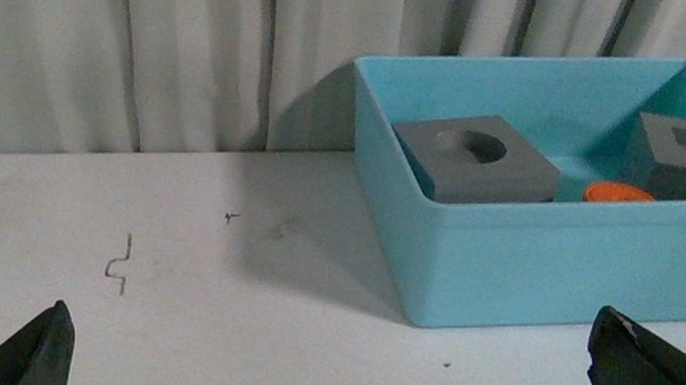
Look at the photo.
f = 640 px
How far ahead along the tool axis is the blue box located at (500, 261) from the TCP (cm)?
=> 22.9 centimeters
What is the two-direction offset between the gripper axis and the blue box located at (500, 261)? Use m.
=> right: 0.136 meters; down: 0.165 meters
